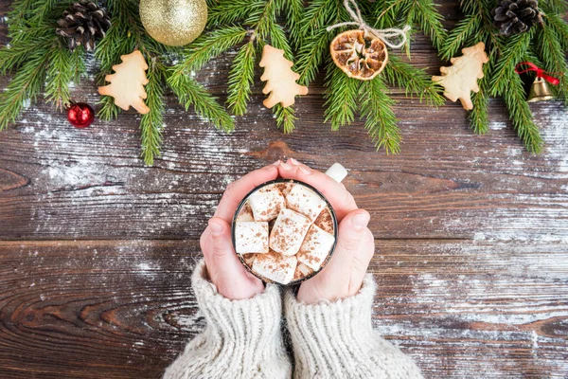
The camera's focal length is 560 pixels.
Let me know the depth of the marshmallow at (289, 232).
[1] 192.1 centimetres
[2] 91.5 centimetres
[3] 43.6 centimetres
[3]

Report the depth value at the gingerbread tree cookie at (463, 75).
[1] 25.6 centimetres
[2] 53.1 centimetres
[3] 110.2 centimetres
[2]

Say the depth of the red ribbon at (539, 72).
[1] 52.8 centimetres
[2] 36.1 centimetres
[1]

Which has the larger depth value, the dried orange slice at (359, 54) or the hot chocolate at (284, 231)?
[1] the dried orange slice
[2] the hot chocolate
[1]

